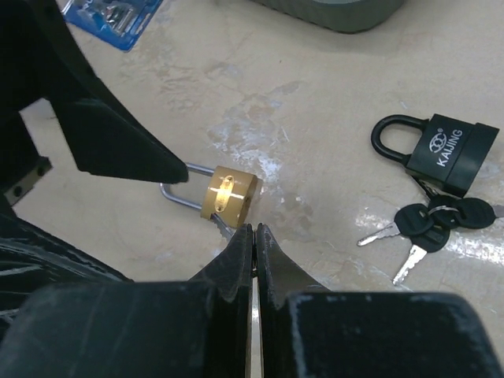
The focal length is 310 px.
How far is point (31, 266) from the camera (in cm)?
11.8
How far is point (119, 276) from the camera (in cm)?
12.8
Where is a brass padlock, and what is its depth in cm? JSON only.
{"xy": [231, 187], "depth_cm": 31.0}
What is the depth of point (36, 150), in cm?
18.6
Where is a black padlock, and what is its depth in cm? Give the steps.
Location: (449, 155)
Endpoints: (383, 118), (481, 165)
Size in pixels = √((481 - 383)² + (165 - 118)²) = 109 px
Actual size ≈ 8.5 cm
Distance from the camera = focal length × actual size / size in pixels = 310 × 8.5 / 109 = 24.2 cm
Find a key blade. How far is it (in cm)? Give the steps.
Location: (390, 230)
Endpoints: (358, 241), (397, 228)
Size in pixels = √((397 - 358)² + (241 - 228)²) = 41 px
Actual size ≈ 3.4 cm
Distance from the camera = focal length × actual size / size in pixels = 310 × 3.4 / 41 = 25.7 cm
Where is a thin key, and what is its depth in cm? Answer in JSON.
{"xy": [433, 240], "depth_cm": 24.4}
